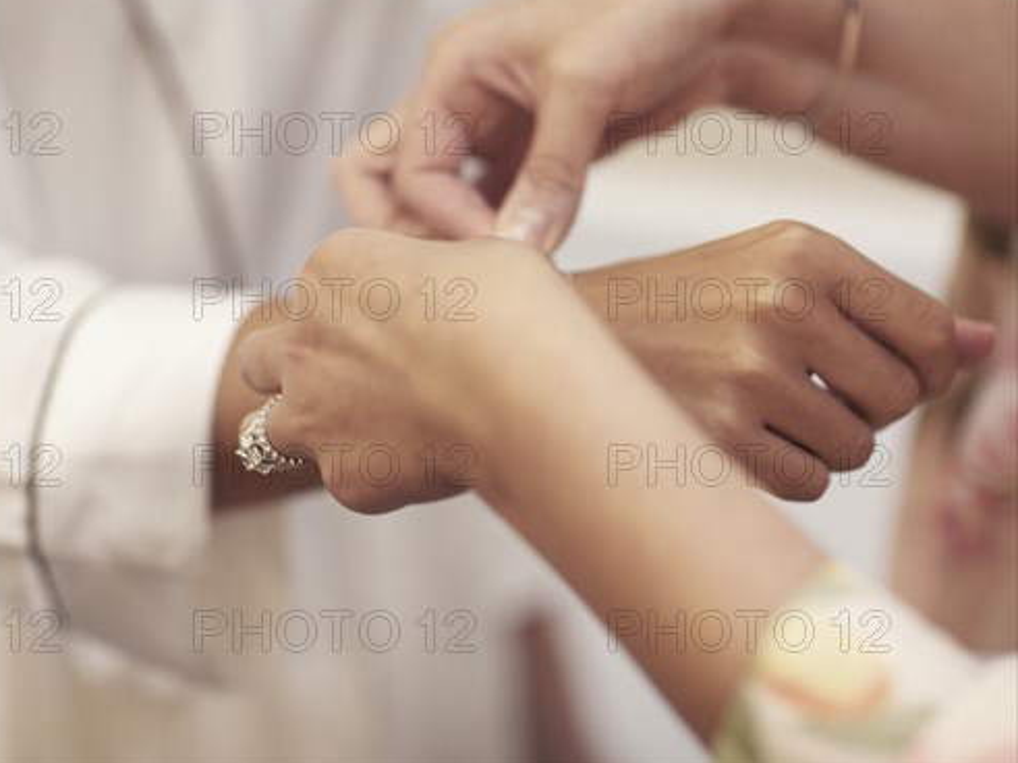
### Compute the depth of the silver ring seen at <262, 444> in camera coordinates. Report lengths in inches.
21.5 in

### Find the depth of the shirt cuff seen at <131, 430>. Report lengths in inches.
23.5 in

### Give the depth of point <732, 272> relative to the camera. Report lengths in inches.
20.9 in

### So how far away from us is point <152, 511> in this picture (inches)?
23.8 in

